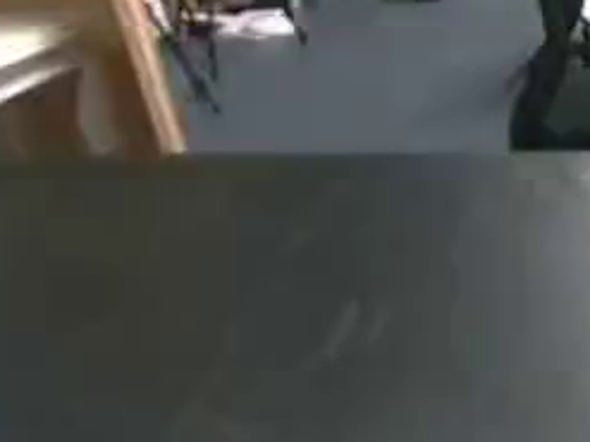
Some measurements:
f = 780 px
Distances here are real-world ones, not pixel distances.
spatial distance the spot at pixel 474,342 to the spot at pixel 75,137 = 3.5 ft.
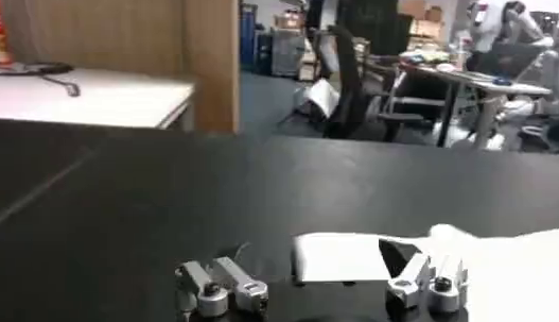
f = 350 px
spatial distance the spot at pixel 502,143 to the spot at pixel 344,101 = 5.9 ft.
